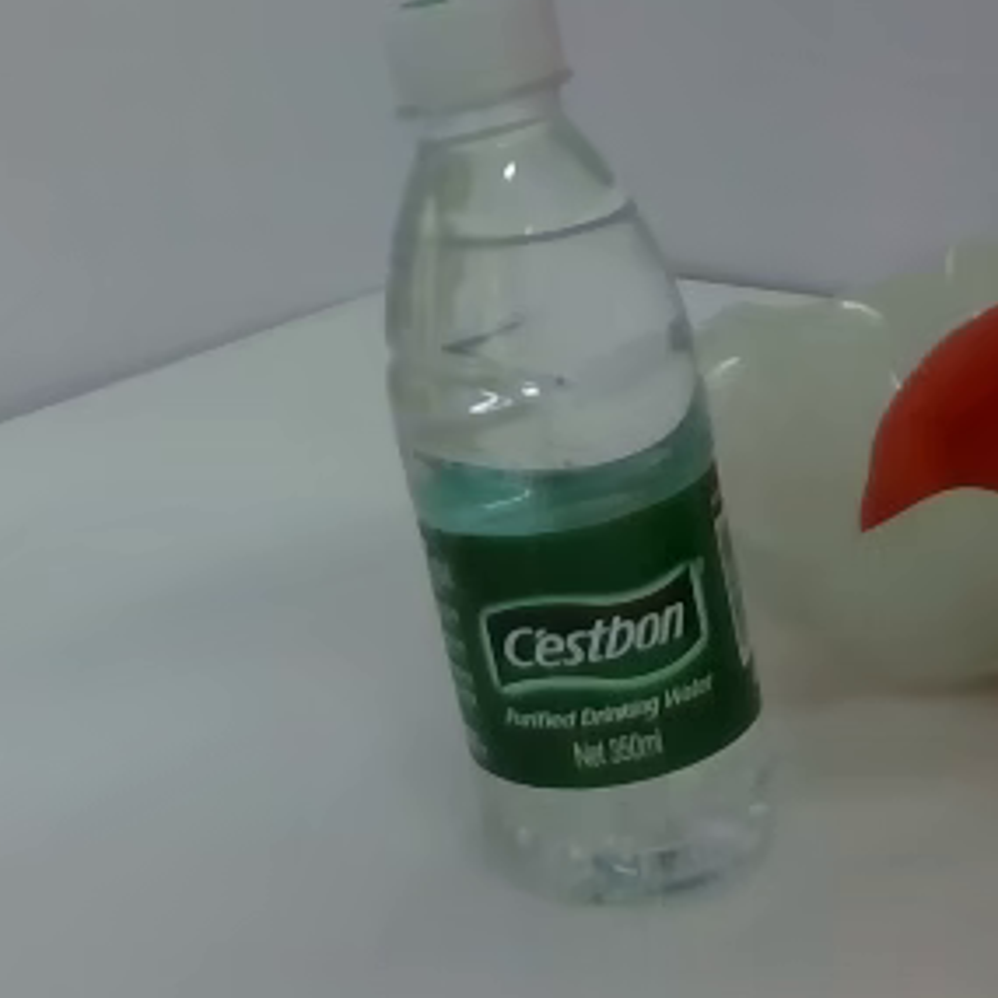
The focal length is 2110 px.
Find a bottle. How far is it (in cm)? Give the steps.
Location: (548, 407)
Edges: (406, 473), (705, 413)
Size in pixels = sqrt((705 - 406)**2 + (473 - 413)**2) = 305 px
Actual size ~ 5.7 cm
Distance from the camera = focal length * actual size / size in pixels = 2110 * 5.7 / 305 = 39.4 cm
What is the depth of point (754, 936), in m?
0.395
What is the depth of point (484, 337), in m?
0.387
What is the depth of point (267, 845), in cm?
47.7
